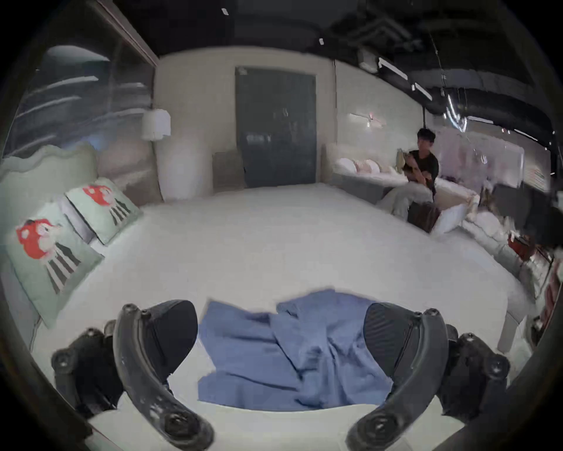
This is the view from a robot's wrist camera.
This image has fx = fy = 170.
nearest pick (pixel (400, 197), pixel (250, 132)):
pixel (400, 197)
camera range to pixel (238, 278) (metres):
0.40
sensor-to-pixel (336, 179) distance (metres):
2.71
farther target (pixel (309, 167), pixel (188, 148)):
pixel (309, 167)
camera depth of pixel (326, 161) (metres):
2.85
